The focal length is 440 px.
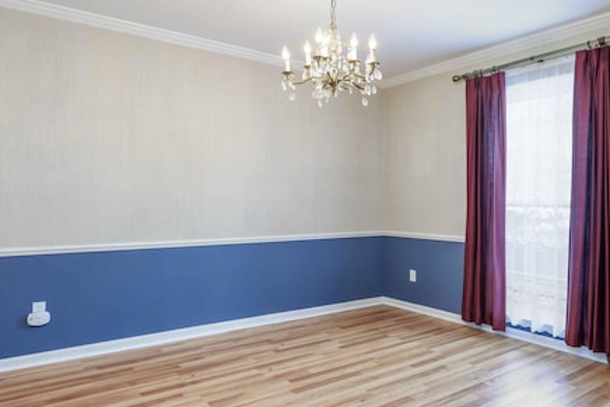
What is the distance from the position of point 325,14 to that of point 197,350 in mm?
2957

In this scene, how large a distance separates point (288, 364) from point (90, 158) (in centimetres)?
231

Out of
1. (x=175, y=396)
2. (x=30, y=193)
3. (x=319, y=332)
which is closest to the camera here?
(x=175, y=396)

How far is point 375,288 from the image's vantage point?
5436mm

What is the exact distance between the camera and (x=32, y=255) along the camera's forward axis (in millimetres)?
3472

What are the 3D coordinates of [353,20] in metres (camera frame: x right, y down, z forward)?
(0.40, -1.50, 3.59)

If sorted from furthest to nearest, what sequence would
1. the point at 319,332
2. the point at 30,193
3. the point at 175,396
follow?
the point at 319,332, the point at 30,193, the point at 175,396

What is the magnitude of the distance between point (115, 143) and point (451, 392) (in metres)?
3.24

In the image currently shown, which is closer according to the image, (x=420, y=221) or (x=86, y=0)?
(x=86, y=0)

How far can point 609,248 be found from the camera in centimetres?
330

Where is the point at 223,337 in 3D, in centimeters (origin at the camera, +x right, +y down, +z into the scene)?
(-75, 124, 414)

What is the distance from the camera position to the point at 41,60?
11.5 ft

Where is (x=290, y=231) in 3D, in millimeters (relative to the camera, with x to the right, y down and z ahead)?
(-150, 300, 4784)

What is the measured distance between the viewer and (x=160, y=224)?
4.02 metres

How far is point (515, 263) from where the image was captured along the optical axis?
403cm

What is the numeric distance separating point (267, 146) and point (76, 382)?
2635 mm

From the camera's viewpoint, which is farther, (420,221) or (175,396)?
(420,221)

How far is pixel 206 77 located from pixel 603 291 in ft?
12.7

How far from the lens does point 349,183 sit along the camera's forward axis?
206 inches

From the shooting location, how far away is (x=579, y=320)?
348cm

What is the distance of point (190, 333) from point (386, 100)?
11.5 ft

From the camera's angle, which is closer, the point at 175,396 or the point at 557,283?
the point at 175,396

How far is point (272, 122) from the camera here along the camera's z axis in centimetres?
464
